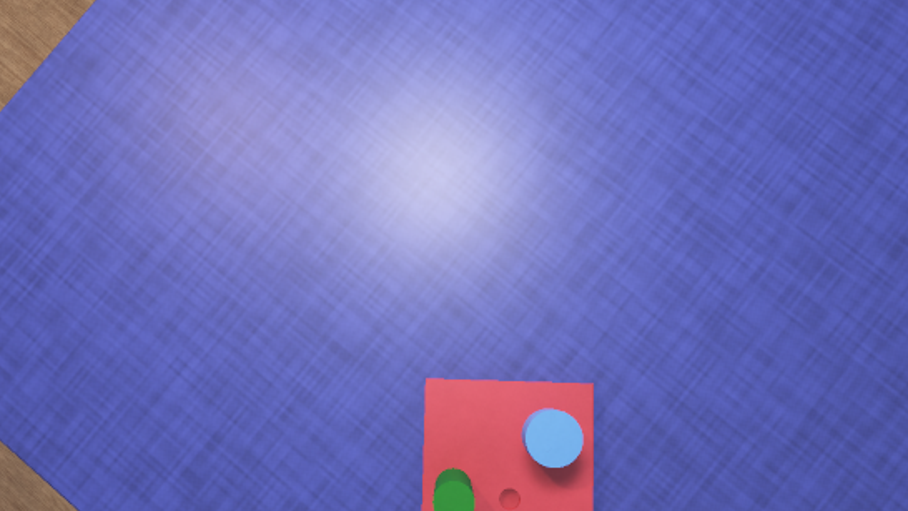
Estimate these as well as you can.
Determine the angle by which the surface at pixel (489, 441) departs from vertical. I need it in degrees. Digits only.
90

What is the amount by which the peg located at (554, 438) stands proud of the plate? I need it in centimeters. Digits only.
2.5

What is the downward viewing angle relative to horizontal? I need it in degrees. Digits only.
81

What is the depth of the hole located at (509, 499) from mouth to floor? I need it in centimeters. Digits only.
0.6

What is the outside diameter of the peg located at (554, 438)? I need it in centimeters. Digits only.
3.3

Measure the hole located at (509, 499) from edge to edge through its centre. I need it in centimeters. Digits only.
1.3

